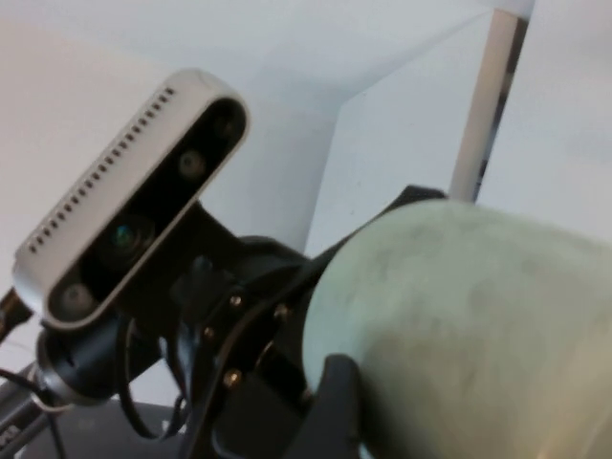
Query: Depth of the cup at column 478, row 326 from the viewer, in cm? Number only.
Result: 9.6
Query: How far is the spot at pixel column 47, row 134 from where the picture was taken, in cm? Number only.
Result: 121.6
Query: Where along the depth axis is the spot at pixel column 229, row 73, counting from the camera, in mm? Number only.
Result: 1240
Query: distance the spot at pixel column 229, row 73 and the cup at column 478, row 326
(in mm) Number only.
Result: 1219
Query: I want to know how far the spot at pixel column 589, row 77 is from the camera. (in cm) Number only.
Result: 50.8
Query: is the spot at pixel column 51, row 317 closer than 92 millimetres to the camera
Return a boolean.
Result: False
